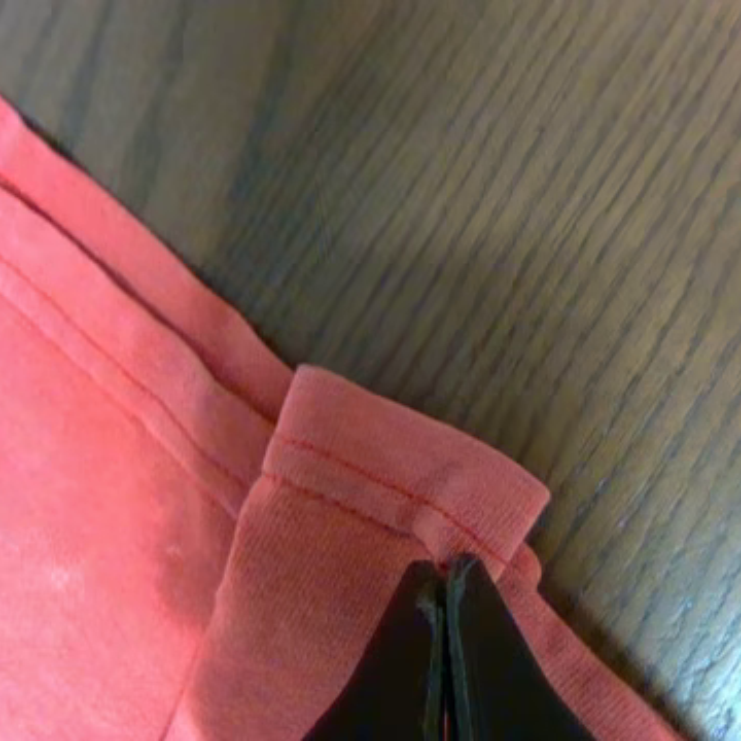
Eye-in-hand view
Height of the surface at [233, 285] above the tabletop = 0 mm
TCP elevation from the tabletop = 25 mm
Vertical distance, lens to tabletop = 121 mm
